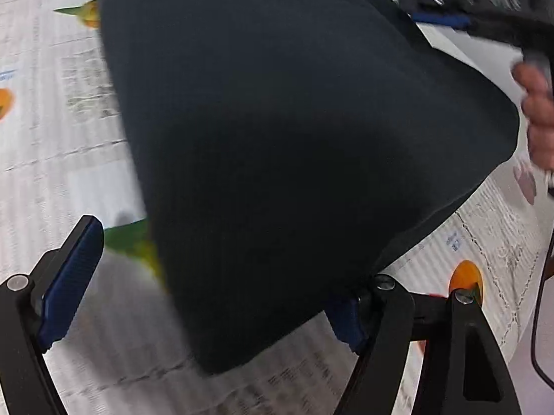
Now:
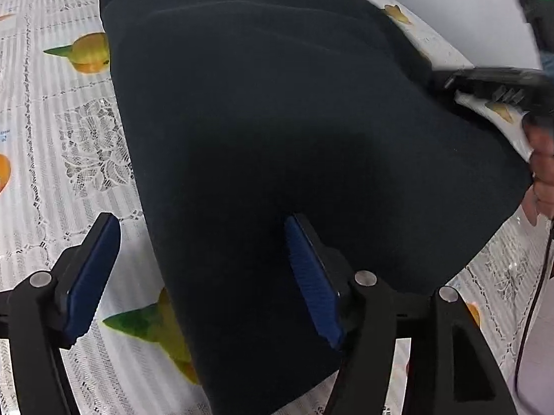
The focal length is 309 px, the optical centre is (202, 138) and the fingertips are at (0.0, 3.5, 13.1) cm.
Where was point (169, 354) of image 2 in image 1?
[152, 272]
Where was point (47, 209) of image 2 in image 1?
[44, 133]
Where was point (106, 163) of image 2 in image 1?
[106, 96]
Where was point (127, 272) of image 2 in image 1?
[117, 193]
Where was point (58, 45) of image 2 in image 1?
[68, 6]
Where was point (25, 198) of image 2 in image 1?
[23, 123]
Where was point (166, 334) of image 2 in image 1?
[151, 253]
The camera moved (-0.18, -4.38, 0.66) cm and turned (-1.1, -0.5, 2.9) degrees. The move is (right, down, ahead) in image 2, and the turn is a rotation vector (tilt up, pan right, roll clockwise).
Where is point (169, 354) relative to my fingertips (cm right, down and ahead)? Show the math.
Same point in image 1: (152, 272)
Lens distortion: too large to triangulate
Estimated depth: about 11.8 cm
Right of the camera: about -1.5 cm
Down from the camera: about 10.1 cm
From the fingertips = (right, down, depth) - fingertips = (-1.5, 10.1, 11.8) - (0.0, 3.5, 13.1) = (-1.5, 6.6, -1.3) cm
Between the fingers? no
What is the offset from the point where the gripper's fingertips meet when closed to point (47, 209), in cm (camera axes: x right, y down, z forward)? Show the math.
Same point in image 1: (44, 133)
Lens distortion: too large to triangulate
Estimated depth: about 16.3 cm
Right of the camera: about -9.1 cm
Down from the camera: about 4.2 cm
From the fingertips = (right, down, depth) - fingertips = (-9.1, 4.2, 16.3) - (0.0, 3.5, 13.1) = (-9.1, 0.7, 3.2) cm
Between the fingers? no
